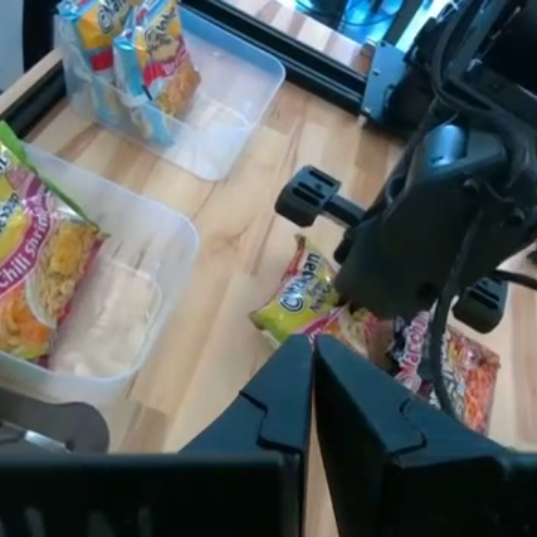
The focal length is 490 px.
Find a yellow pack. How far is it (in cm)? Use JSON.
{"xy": [296, 311], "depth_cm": 40.1}
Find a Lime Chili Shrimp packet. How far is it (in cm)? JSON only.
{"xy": [0, 258], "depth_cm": 30.0}
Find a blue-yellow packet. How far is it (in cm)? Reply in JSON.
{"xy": [157, 73], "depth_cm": 44.8}
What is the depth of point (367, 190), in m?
0.606
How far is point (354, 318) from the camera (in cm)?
41.2
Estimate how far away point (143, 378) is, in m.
0.370
